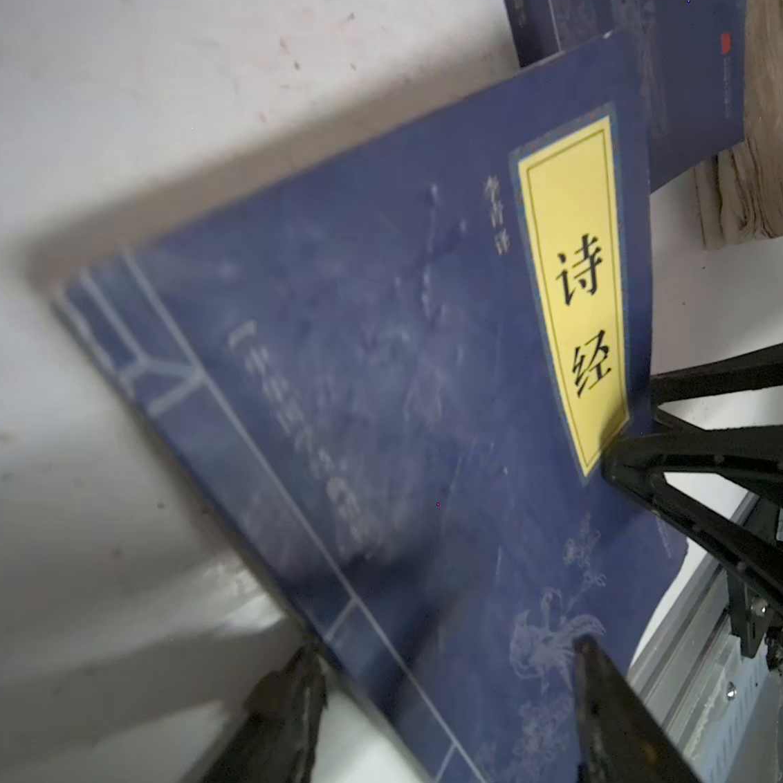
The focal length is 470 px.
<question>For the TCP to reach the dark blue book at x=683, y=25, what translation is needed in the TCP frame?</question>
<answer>95 mm to the right, 128 mm up, 162 mm forward.</answer>
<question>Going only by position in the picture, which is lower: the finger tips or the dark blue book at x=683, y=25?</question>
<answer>The finger tips.</answer>
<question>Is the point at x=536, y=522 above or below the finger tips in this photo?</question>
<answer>Above.</answer>
